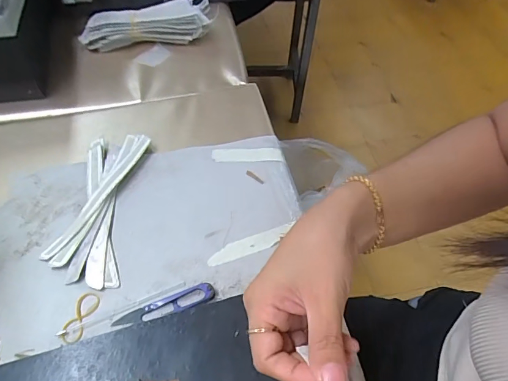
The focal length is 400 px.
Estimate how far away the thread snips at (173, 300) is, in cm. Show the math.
Endpoints: (111, 324), (215, 288)
Physical size ≈ 10.6 cm
Size in pixels = sqrt((215 - 111)^2 + (324 - 288)^2) = 110 px
Depth = focal length * physical size / size in pixels = 400 * 10.6 / 110 = 38.5 cm
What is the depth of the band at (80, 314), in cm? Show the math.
Endpoints: (94, 292), (66, 344)
Physical size ≈ 5.7 cm
Size in pixels = sqrt((94 - 66)^2 + (344 - 292)^2) = 59 px
Depth = focal length * physical size / size in pixels = 400 * 5.7 / 59 = 38.6 cm
